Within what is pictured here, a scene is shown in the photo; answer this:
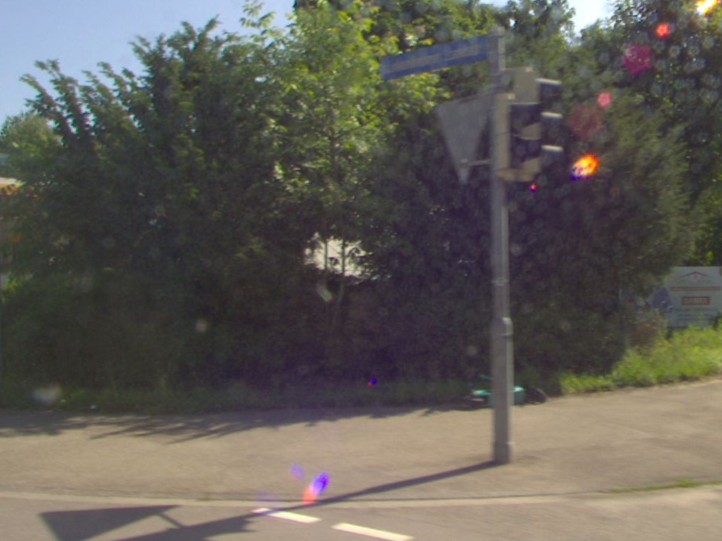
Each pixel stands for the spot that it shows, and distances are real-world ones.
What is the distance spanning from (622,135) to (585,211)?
1202mm

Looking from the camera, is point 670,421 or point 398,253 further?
point 398,253

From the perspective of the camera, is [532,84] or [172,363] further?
[172,363]

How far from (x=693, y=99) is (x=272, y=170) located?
10444 mm

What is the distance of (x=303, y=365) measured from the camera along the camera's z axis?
11586 millimetres

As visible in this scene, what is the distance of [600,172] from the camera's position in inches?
447

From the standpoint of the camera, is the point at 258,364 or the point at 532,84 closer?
the point at 532,84

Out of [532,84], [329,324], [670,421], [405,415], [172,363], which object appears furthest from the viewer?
[329,324]

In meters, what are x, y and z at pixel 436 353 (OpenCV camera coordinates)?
(1.07, 1.11, 11.00)

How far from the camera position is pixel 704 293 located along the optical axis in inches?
678

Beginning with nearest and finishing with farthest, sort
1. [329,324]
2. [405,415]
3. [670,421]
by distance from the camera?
[670,421], [405,415], [329,324]

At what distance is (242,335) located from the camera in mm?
11227

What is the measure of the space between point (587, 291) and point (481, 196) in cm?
304

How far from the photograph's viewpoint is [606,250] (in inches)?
448

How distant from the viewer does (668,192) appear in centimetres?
1151

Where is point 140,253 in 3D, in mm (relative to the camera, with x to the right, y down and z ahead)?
(-2985, -219, 11275)

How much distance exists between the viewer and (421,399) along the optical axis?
9630 mm

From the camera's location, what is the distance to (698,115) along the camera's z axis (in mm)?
16715

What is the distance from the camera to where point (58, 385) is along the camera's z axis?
11.1 metres

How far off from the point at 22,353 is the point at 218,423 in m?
3.87

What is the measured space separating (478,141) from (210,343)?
5.45m

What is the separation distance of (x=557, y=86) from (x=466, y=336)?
4950 mm

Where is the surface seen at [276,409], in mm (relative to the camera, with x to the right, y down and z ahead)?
(-970, 1577, 9492)
